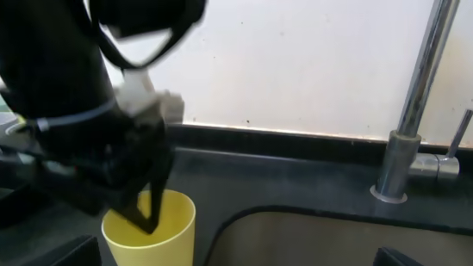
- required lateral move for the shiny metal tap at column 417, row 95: Right.
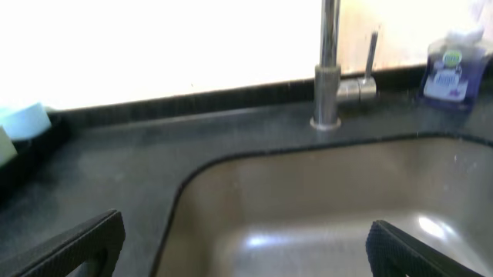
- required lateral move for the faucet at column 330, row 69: Right.
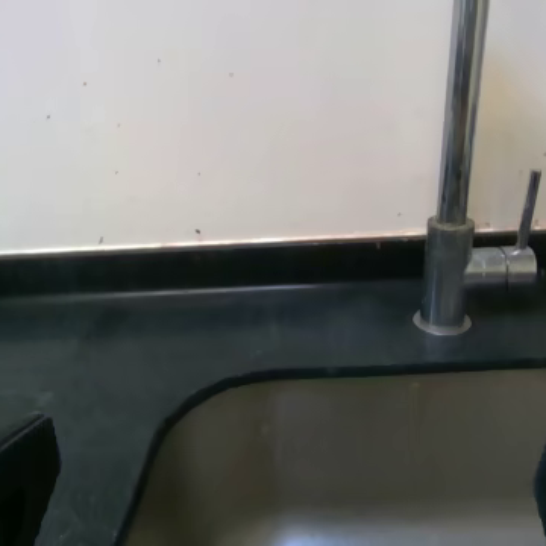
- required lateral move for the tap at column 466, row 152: Right.
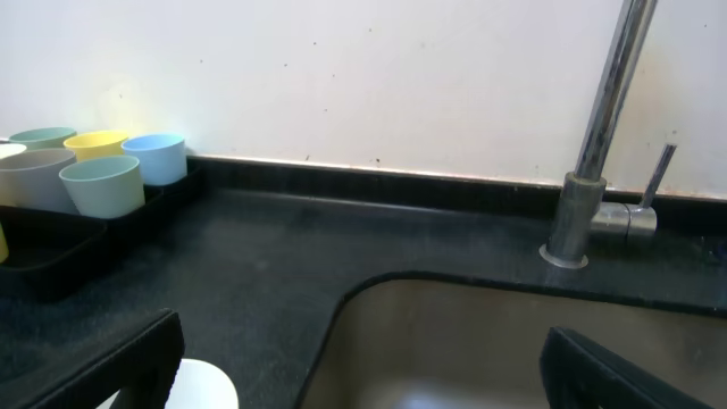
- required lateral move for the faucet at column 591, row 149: Right.
